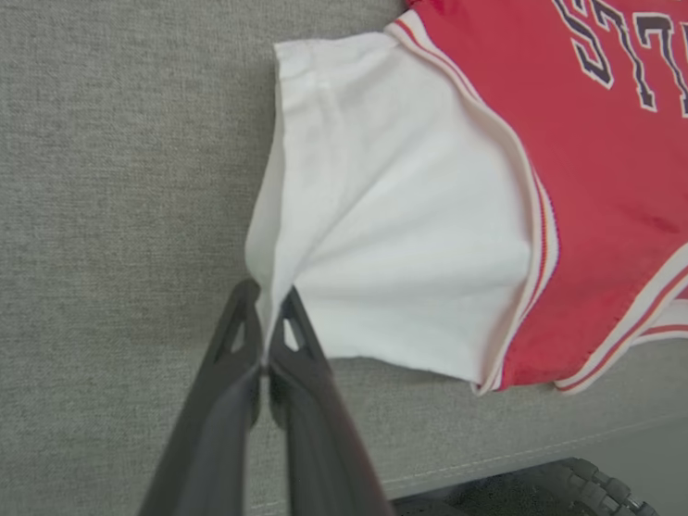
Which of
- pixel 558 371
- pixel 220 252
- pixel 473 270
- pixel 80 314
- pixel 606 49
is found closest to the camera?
pixel 80 314

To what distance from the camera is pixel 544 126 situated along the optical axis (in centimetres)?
23.1

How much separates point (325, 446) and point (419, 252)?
11.2 centimetres

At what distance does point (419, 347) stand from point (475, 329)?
1.05 inches

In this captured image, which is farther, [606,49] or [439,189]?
[606,49]

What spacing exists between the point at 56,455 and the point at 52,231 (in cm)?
7.7

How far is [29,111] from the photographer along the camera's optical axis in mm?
131

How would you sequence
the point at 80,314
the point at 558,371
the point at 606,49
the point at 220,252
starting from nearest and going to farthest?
the point at 80,314, the point at 220,252, the point at 558,371, the point at 606,49

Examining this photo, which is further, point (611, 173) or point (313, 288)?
point (611, 173)

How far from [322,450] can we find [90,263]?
0.369 feet

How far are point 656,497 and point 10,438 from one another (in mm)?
927

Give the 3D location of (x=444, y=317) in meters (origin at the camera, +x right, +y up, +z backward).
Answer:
(0.038, -0.023, -0.190)

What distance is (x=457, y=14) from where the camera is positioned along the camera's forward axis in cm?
21.3

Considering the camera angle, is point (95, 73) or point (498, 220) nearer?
point (95, 73)

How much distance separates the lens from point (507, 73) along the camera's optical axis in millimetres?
225

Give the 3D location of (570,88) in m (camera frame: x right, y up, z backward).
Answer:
(0.108, 0.083, -0.245)

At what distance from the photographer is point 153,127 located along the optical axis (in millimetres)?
151

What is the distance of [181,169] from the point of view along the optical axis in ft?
0.508

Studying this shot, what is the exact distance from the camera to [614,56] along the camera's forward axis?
0.265 m

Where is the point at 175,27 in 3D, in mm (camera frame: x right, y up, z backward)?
(-61, 85, -156)

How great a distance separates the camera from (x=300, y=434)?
0.069 meters

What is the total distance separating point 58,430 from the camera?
0.445 feet

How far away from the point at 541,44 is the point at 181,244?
7.77 inches
